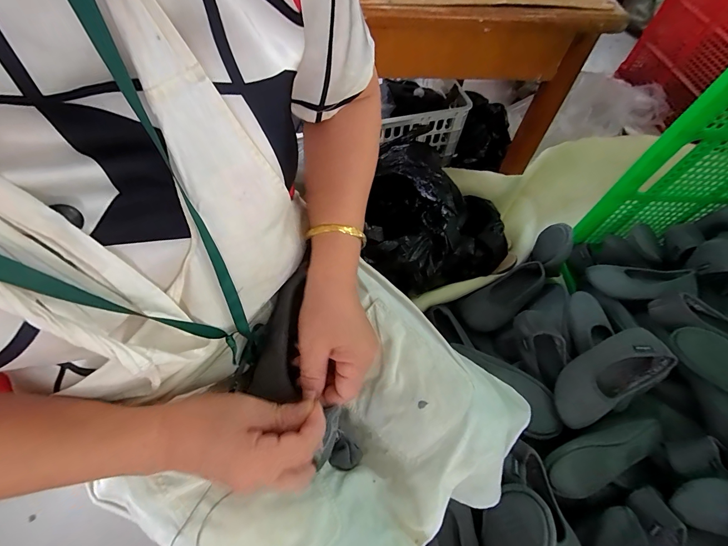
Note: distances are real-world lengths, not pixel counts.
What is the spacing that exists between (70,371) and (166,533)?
0.567ft

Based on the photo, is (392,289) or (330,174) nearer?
(330,174)

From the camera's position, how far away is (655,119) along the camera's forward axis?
3.958 ft

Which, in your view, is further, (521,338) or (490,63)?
(521,338)

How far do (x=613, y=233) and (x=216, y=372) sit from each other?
97.3 centimetres

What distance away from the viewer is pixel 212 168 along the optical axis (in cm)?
18.7

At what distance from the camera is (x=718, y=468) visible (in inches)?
22.97

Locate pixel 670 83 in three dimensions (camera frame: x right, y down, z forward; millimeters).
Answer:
(1084, -670, 1210)

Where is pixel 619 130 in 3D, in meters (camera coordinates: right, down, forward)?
(0.854, -0.476, 1.143)

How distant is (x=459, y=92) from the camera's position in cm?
93.2

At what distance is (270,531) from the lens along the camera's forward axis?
0.947 ft

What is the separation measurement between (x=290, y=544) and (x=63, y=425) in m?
0.200

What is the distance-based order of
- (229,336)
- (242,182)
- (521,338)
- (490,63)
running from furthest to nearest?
(521,338)
(490,63)
(229,336)
(242,182)

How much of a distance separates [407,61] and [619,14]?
0.330 m

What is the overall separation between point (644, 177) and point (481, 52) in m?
0.487

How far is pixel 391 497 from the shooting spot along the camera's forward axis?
1.211 ft

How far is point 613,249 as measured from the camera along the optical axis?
0.874m

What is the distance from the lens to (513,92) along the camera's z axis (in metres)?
1.315

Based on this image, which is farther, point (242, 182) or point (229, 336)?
point (229, 336)

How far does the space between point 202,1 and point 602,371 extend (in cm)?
75.2

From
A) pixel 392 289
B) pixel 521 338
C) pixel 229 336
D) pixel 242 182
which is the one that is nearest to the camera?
pixel 242 182

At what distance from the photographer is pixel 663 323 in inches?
28.42

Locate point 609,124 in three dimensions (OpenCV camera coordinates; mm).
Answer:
(837, -506, 1167)
